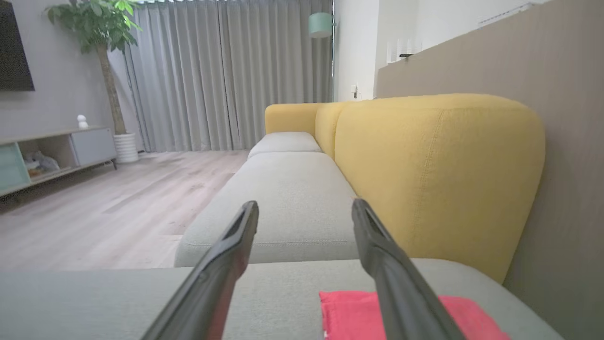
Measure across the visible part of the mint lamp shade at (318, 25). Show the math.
Real size: about 27.7 cm
Edge pixels: (308, 25), (332, 25)
Size in pixels = 332 - 308 = 24 px
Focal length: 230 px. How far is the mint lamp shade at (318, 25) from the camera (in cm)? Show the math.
Distance from the camera = focal length * real size / size in pixels = 230 * 27.7 / 24 = 265.5 cm
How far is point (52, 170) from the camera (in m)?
2.01
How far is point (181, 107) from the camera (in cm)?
341.7
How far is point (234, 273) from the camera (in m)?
0.08
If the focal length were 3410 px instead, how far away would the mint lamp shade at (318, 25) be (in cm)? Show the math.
Distance from the camera = focal length * real size / size in pixels = 3410 * 27.7 / 24 = 3935.7 cm
